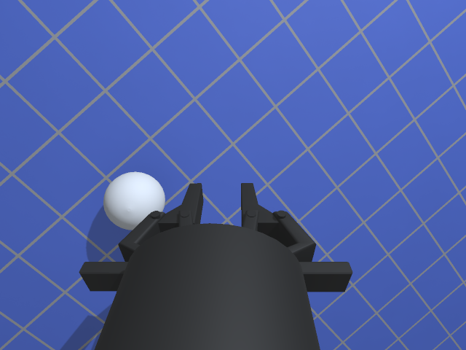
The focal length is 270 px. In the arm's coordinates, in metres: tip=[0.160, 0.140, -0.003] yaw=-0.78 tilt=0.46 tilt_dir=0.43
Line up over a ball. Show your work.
Ball: at (132, 199)
Going straight down, the gripper lands at: (213, 173)
Offset right in the image ≈ -0.057 m
Offset up in the image ≈ -0.007 m
Image right, in the arm's axes = (cos(yaw), sin(yaw)) = (cos(-0.78), sin(-0.78)) = (0.711, -0.703)
Image up, in the arm's axes = (-sin(yaw), cos(yaw)) = (0.703, 0.711)
Move = offset right × image right + offset up × image up = -0.057 × (0.711, -0.703) + (-0.007) × (0.703, 0.711) = (-0.045, 0.035) m
New position = tip + move = (0.160, 0.140) + (-0.045, 0.035) = (0.115, 0.175) m
Distance to move = √((-0.045)² + 0.035²) = 0.057 m
Lined up before the move (within 0.02 m)? 0.057 ≥ 0.02, so no
